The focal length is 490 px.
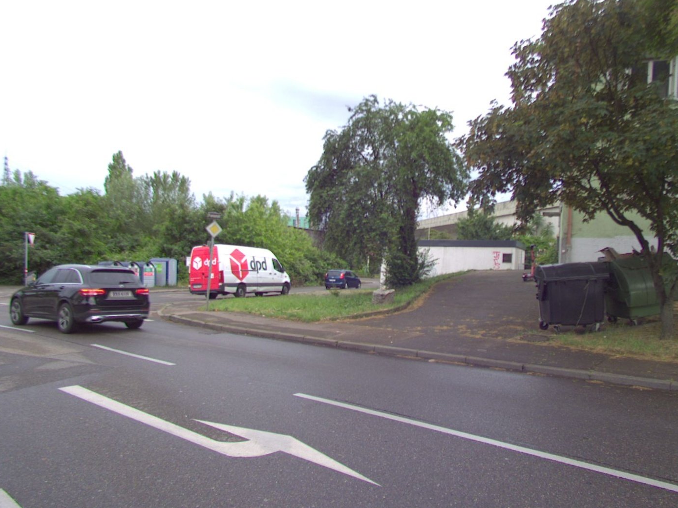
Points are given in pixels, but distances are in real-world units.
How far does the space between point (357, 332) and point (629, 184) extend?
7.06 metres

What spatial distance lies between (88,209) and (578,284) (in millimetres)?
34880

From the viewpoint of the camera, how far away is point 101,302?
10965mm

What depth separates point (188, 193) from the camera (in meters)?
44.1

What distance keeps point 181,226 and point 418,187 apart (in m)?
27.0

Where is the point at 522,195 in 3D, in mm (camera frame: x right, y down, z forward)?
(3803, -1172, 9947)

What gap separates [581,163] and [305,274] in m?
38.5

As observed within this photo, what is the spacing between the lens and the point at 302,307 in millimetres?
15139

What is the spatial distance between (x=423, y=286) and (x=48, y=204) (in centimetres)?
3583

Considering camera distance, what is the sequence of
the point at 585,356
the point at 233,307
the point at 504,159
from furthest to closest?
the point at 233,307 → the point at 504,159 → the point at 585,356

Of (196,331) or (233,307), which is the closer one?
(196,331)

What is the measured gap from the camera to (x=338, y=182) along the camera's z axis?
1811cm

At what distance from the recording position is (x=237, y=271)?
23.9 meters

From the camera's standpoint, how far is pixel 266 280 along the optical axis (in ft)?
86.0

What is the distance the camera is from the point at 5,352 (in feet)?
30.6

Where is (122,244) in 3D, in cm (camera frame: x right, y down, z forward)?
(-1672, -69, 3861)

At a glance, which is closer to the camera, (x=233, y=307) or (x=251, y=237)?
(x=233, y=307)

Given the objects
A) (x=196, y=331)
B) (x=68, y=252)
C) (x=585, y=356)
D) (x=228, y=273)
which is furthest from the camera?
(x=68, y=252)

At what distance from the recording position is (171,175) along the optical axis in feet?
145

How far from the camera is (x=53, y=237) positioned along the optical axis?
39634mm

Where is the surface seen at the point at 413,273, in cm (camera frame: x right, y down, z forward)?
(286, 74, 1862)

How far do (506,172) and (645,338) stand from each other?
398 centimetres

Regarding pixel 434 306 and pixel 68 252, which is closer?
pixel 434 306
